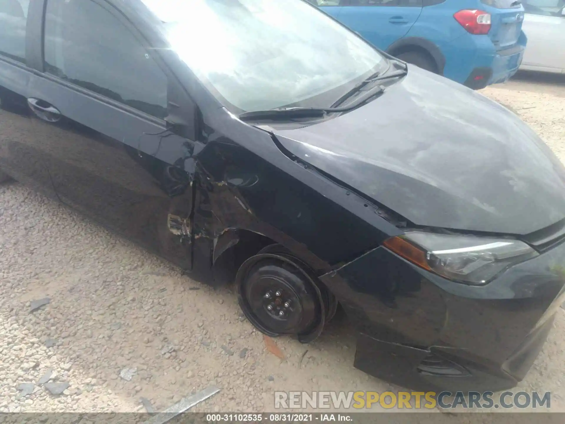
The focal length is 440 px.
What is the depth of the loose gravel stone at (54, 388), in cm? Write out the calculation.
Edges: (43, 386), (69, 385)
True span: about 11.9 cm
Span in pixels = sqrt((69 - 43)^2 + (386 - 385)^2) = 26 px
Depth = focal length * true span / span in pixels = 440 * 11.9 / 26 = 201.4 cm
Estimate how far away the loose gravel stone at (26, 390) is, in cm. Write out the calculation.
Edges: (16, 388), (34, 388)
True span: about 8.4 cm
Span in pixels = 34 - 16 = 18 px
Depth = focal length * true span / span in pixels = 440 * 8.4 / 18 = 205.3 cm
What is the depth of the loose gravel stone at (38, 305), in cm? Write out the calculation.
Edges: (29, 307), (50, 299)
True span: about 12.8 cm
Span in pixels = sqrt((50 - 29)^2 + (307 - 299)^2) = 22 px
Depth = focal length * true span / span in pixels = 440 * 12.8 / 22 = 256.0 cm
